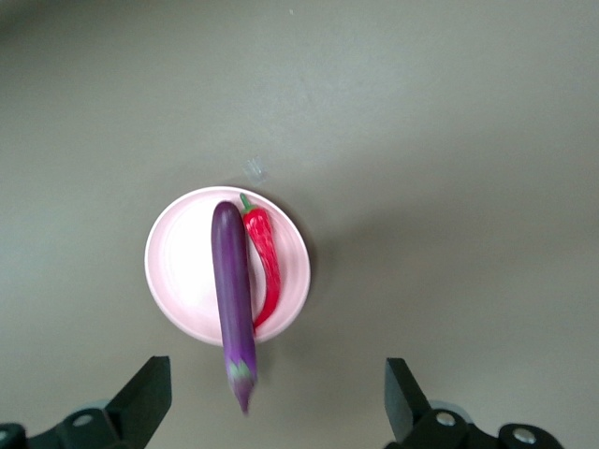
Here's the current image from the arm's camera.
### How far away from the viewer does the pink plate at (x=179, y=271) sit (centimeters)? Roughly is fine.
44

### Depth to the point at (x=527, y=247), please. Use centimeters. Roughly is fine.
41

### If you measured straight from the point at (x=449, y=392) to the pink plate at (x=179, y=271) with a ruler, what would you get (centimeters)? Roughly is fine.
38

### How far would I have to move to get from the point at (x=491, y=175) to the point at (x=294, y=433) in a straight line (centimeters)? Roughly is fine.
42

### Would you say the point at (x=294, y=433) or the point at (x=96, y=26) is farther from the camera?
point at (x=294, y=433)

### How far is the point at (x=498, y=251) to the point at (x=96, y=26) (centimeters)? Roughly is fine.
51

